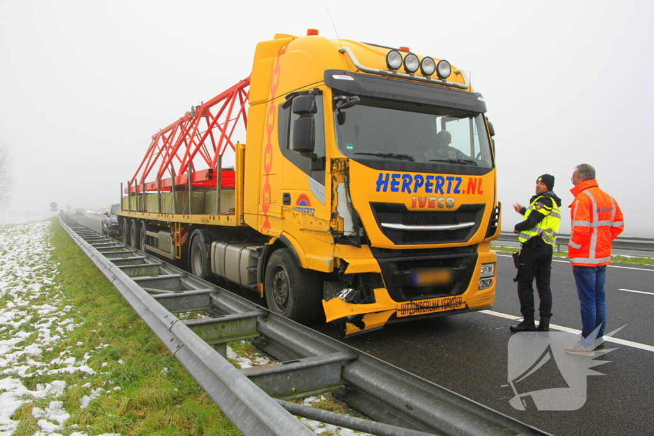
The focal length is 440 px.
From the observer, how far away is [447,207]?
15.3 feet

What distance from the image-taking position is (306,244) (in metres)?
4.79

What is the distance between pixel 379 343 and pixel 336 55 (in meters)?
3.18

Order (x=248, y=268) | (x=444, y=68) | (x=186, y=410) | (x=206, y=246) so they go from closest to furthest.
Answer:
(x=186, y=410), (x=444, y=68), (x=248, y=268), (x=206, y=246)

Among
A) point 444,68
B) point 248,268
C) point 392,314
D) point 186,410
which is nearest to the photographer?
point 186,410

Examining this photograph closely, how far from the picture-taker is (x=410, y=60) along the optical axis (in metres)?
4.98

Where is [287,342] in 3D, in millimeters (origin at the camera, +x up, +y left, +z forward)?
(-941, 302, 3334)

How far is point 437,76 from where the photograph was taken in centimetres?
521

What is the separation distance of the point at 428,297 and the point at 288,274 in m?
1.59

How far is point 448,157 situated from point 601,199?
1.55 m

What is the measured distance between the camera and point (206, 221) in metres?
7.89

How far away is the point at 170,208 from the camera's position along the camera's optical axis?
10.1 m

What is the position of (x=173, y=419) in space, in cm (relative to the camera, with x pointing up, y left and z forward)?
(-128, 98, 280)

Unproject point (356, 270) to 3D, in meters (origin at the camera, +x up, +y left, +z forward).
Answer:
(-0.50, -0.28, 4.21)

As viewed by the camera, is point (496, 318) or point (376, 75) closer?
point (376, 75)

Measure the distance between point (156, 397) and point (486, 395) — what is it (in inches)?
96.3

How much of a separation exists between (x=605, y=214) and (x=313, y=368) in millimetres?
3377

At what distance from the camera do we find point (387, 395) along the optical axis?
237 cm

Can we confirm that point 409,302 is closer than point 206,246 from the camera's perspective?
Yes

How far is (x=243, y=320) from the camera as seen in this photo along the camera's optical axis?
369cm

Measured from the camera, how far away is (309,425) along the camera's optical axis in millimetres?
2893

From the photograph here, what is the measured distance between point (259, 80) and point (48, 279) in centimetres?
562

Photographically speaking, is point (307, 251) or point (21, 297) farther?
point (21, 297)
